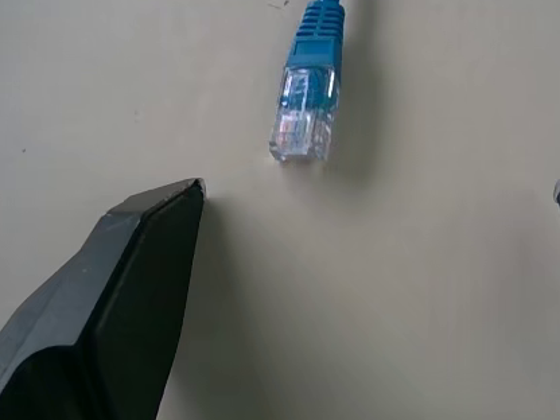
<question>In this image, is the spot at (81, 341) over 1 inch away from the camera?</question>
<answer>Yes.</answer>
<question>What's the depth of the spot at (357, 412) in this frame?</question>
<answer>9.3 centimeters.</answer>
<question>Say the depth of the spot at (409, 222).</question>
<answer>10.5 centimeters.</answer>
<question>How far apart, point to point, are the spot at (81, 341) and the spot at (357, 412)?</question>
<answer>5.0 centimeters.</answer>
